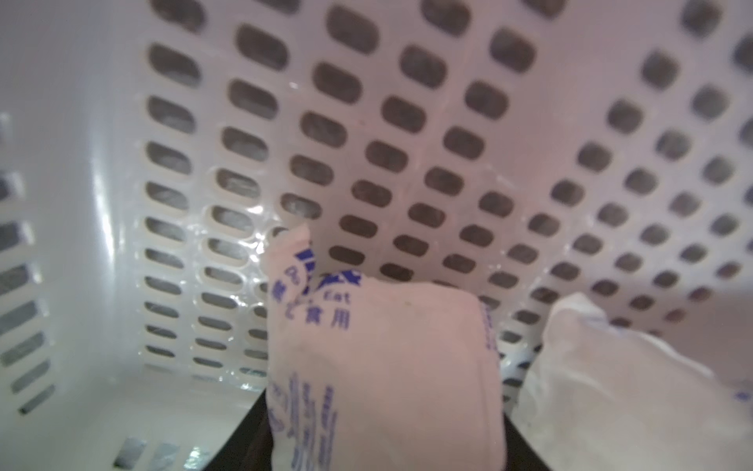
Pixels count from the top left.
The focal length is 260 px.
Q1. If the end effector should aim straight at the white perforated basket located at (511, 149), what in-plane move is needed in meters?
A1. 0.034 meters right, 0.075 meters up

Q2. What's the distance from my viewpoint to the white perforated basket in meters?
A2. 0.065 meters

